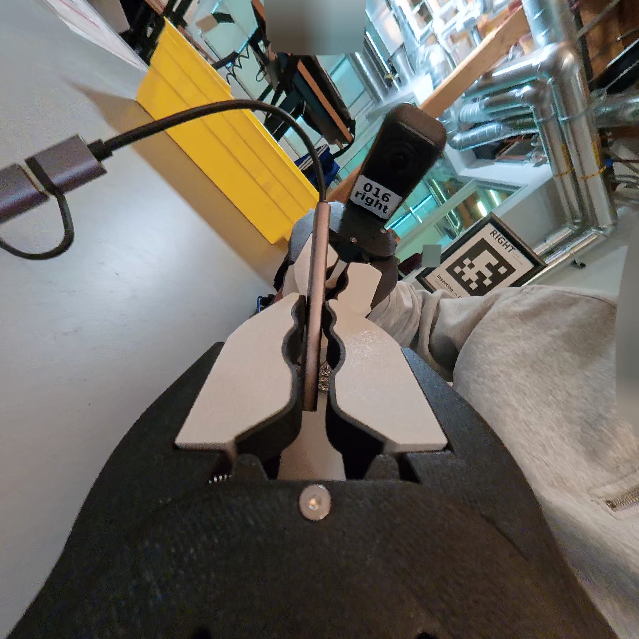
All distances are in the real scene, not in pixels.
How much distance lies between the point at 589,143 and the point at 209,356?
3.244m

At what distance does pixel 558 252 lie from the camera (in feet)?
8.912

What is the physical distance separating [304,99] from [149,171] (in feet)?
5.552

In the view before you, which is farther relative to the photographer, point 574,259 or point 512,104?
point 574,259

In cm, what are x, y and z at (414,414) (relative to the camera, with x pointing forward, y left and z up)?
(7.0, -2.5, -2.5)

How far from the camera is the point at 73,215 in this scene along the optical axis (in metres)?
0.165

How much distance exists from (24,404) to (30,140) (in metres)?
0.187

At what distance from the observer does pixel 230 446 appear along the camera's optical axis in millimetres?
63

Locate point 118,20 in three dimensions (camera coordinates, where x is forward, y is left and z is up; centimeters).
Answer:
(217.4, 163.2, 242.5)

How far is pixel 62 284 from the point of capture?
0.435ft

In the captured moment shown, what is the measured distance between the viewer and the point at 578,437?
0.244 meters

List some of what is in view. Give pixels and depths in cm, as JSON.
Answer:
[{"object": "grey table", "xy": [104, 328], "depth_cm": 13.5}, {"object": "framed marker board", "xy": [480, 263], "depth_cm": 90.7}, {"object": "slim grey hub", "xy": [316, 311], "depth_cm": 12.6}, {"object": "yellow bin", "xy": [221, 152], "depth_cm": 38.6}, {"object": "grey plug", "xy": [65, 166], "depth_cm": 9.1}]

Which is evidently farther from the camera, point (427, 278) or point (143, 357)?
point (427, 278)

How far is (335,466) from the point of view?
8.22 inches

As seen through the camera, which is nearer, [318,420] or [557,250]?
[318,420]

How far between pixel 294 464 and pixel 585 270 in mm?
3653

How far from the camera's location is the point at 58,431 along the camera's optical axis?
0.319 ft

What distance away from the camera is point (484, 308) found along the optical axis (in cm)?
40.9
